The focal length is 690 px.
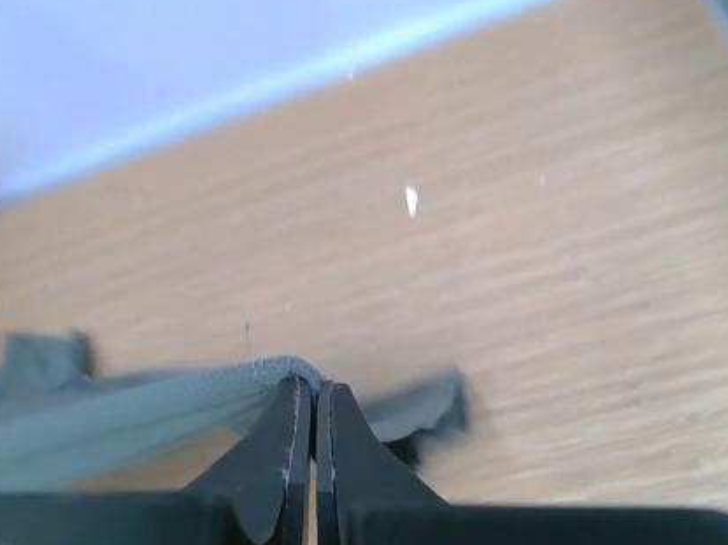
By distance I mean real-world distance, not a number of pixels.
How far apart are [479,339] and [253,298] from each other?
0.714 feet

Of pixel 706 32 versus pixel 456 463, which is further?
pixel 706 32

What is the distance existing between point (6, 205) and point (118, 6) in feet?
1.01

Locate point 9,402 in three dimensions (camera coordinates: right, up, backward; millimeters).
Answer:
(-357, -131, -664)

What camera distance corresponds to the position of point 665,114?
60.1cm

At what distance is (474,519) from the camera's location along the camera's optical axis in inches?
1.34

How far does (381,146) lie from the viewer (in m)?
0.68

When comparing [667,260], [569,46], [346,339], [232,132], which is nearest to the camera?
[667,260]

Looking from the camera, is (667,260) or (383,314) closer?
(667,260)

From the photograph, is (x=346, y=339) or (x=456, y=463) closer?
(x=456, y=463)

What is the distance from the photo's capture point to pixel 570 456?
0.49 metres

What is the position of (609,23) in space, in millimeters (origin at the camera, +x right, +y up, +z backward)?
(230, 234, -670)

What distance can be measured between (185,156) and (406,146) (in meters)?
0.26

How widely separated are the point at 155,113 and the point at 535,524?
83.0 cm

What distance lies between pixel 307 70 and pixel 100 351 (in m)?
0.37

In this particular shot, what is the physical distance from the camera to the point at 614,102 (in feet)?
2.05

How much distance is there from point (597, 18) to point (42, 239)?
2.087 feet

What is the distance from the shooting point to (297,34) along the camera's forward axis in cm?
74.4

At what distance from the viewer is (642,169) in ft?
1.91

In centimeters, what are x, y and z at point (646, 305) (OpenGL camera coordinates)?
(21.1, -2.6, -52.5)

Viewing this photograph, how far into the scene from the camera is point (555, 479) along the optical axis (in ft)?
1.59

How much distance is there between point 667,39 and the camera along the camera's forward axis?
25.25 inches

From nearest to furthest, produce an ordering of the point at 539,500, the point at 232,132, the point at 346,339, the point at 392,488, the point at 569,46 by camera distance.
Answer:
1. the point at 392,488
2. the point at 539,500
3. the point at 346,339
4. the point at 569,46
5. the point at 232,132
